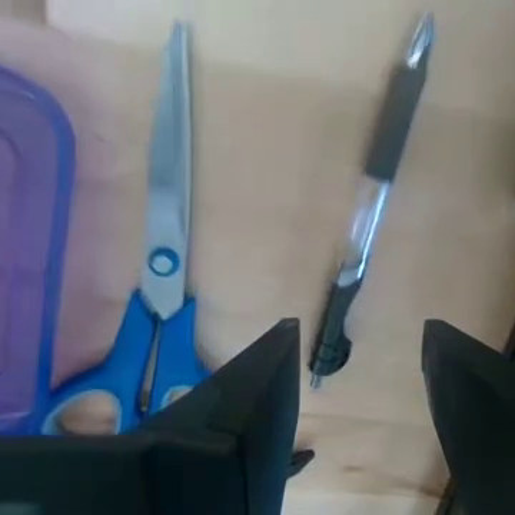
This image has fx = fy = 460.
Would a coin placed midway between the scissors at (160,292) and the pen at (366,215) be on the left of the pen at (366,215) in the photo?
yes
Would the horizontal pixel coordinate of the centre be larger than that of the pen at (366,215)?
no
